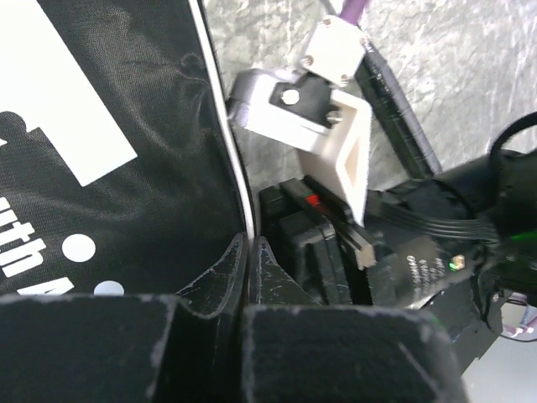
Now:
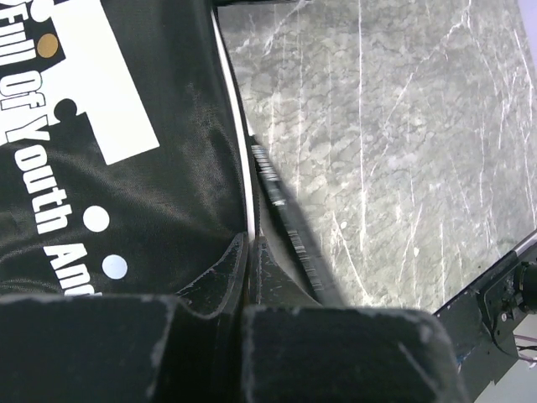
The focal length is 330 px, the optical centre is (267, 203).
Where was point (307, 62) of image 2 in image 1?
[297, 17]
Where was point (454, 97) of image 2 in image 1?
[468, 54]
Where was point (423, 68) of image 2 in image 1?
[436, 18]
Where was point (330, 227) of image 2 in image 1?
hidden
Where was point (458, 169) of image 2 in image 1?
[464, 140]
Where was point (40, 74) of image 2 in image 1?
out of view
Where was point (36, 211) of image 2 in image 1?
out of view
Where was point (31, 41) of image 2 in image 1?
out of view
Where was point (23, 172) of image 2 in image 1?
out of view
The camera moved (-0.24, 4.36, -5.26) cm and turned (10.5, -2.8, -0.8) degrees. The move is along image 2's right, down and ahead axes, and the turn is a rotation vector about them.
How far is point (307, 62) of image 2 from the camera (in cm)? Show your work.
Same point in image 1: (297, 17)
Lens distortion: small
Without the rotation = (297, 17) rotated by (-10.5, 2.8, 0.8) degrees = (312, 90)
Shift in y = 90 − 62 = 28 px
Pixels from centre = 90 − 203 = -113 px
Depth = (focal length × move down − pixels from centre × move ahead) ÷ shift = (330 × 4.36 − (-113) × (-5.26)) ÷ 28 = (1438.8 − 594.38) ÷ 28 = 844.42 ÷ 28 = 30.2 cm
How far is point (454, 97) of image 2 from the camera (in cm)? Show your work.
Same point in image 1: (468, 54)
Lens distortion: small
Without the rotation = (468, 54) rotated by (-10.5, 2.8, 0.8) degrees = (479, 121)
Shift in x = 479 − 454 = 25 px
Pixels from centre = 479 − 267 = 212 px
Depth = (focal length × move right − pixels from centre × move ahead) ÷ shift = (330 × (-0.24) − 212 × (-5.26)) ÷ 25 = (-79.2 − (-1115.12)) ÷ 25 = 1035.92 ÷ 25 = 41.4 cm
